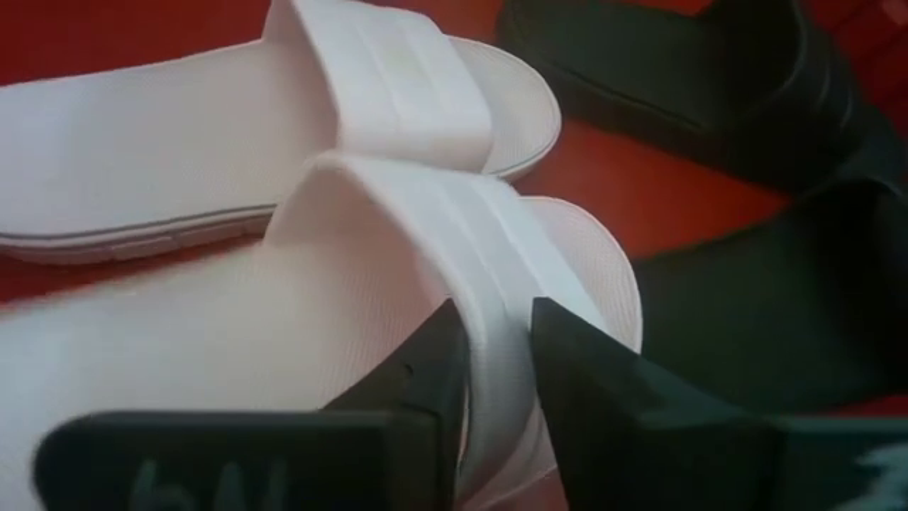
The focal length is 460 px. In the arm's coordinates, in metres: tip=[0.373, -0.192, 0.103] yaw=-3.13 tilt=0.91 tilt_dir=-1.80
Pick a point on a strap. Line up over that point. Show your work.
Strap: pixel (412, 107)
Going straight down, the gripper lands at: (497, 331)
Offset right in the picture ~ -0.019 m
Offset up in the picture ~ 0.098 m
Picture right, in the arm's axes = (cos(yaw), sin(yaw)) = (cos(-3.13), sin(-3.13)) = (-1.000, -0.012)
Picture up, in the arm's axes = (-sin(yaw), cos(yaw)) = (0.012, -1.000)
Move = offset right * picture right + offset up * picture up = -0.019 * (-1.000, -0.012) + 0.098 * (0.012, -1.000) = (0.020, -0.098) m
Goal = tip + move = (0.373, -0.192) + (0.020, -0.098) = (0.393, -0.290) m
Length of the move = sqrt(0.020**2 + (-0.098)**2) = 0.100 m
Lined up already (within 0.02 m)? 0.100 >= 0.02, so no
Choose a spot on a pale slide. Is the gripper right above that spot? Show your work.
Pale slide: pixel (156, 151)
Going straight down, the gripper lands at: (497, 331)
Offset right in the picture ~ -0.118 m
Offset up in the picture ~ 0.095 m
Picture right, in the arm's axes = (cos(yaw), sin(yaw)) = (cos(-3.13), sin(-3.13)) = (-1.000, -0.012)
Picture up, in the arm's axes = (-sin(yaw), cos(yaw)) = (0.012, -1.000)
Move = offset right * picture right + offset up * picture up = -0.118 * (-1.000, -0.012) + 0.095 * (0.012, -1.000) = (0.119, -0.094) m
Goal = tip + move = (0.373, -0.192) + (0.119, -0.094) = (0.492, -0.286) m
Length of the move = sqrt(0.119**2 + (-0.094)**2) = 0.152 m
Lined up (within 0.02 m)? 0.152 >= 0.02, so no
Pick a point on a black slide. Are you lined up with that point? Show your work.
Black slide: pixel (724, 84)
Going straight down, the gripper lands at: (497, 331)
Offset right in the picture ~ 0.170 m
Offset up in the picture ~ 0.186 m
Picture right, in the arm's axes = (cos(yaw), sin(yaw)) = (cos(-3.13), sin(-3.13)) = (-1.000, -0.012)
Picture up, in the arm's axes = (-sin(yaw), cos(yaw)) = (0.012, -1.000)
Move = offset right * picture right + offset up * picture up = 0.170 * (-1.000, -0.012) + 0.186 * (0.012, -1.000) = (-0.168, -0.188) m
Goal = tip + move = (0.373, -0.192) + (-0.168, -0.188) = (0.205, -0.380) m
Length of the move = sqrt((-0.168)**2 + (-0.188)**2) = 0.252 m
Lined up (within 0.02 m)? 0.252 >= 0.02, so no
